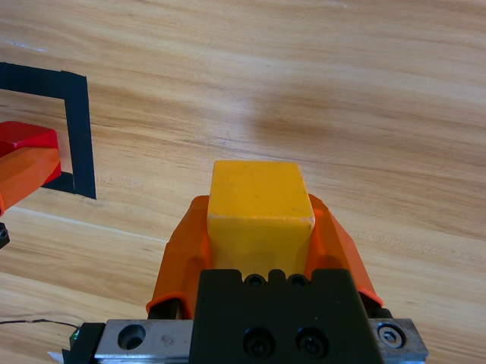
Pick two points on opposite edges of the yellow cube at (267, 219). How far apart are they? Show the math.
True size ≈ 4.1 cm
Opposite edges: (207, 219), (314, 219)
Size in the image = 314 - 207 = 107 px
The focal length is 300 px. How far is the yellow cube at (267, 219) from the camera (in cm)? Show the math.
Distance from the camera = focal length * true size / size in the image = 300 * 4.1 / 107 = 11.5 cm
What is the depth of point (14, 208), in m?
0.278
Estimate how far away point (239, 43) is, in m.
0.187
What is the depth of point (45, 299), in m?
0.329
